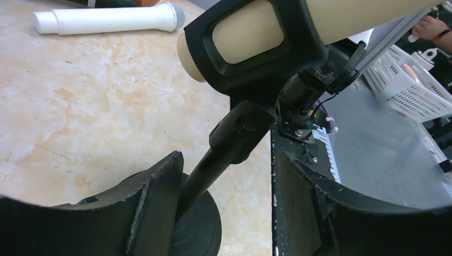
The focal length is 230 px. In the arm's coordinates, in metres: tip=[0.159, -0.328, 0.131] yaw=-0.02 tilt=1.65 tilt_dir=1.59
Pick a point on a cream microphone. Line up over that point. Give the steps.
Cream microphone: at (247, 34)
Going straight down, the gripper lands at: (185, 222)
Error right in the picture ≈ -0.028 m, after correcting for the viewing angle (in raw pixels, the point is right of the landing spot)
Error up in the picture ≈ -0.013 m, after correcting for the viewing angle (in raw pixels, the point is above the landing spot)
Picture right, in the arm's axes = (cos(yaw), sin(yaw)) = (cos(-0.02), sin(-0.02)) = (1.000, -0.020)
Picture up, in the arm's axes = (-sin(yaw), cos(yaw)) = (0.020, 1.000)
Move = error right * picture right + error up * picture up = -0.028 * (1.000, -0.020) + (-0.013) * (0.020, 1.000) = (-0.028, -0.012) m
New position = tip + move = (0.159, -0.328) + (-0.028, -0.012) = (0.131, -0.340) m
Distance to move = sqrt((-0.028)^2 + (-0.012)^2) = 0.030 m
Lined up to begin with (within 0.02 m)? 0.030 >= 0.02, so no
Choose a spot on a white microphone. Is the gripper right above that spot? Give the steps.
White microphone: at (65, 21)
Going straight down, the gripper lands at: (185, 222)
Error right in the picture ≈ -0.202 m
Error up in the picture ≈ 0.219 m
Picture right, in the arm's axes = (cos(yaw), sin(yaw)) = (cos(-0.02), sin(-0.02)) = (1.000, -0.020)
Picture up, in the arm's axes = (-sin(yaw), cos(yaw)) = (0.020, 1.000)
Move = error right * picture right + error up * picture up = -0.202 * (1.000, -0.020) + 0.219 * (0.020, 1.000) = (-0.198, 0.223) m
New position = tip + move = (0.159, -0.328) + (-0.198, 0.223) = (-0.039, -0.105) m
Distance to move = sqrt((-0.198)^2 + 0.223^2) = 0.298 m
Lined up (within 0.02 m)? 0.298 >= 0.02, so no
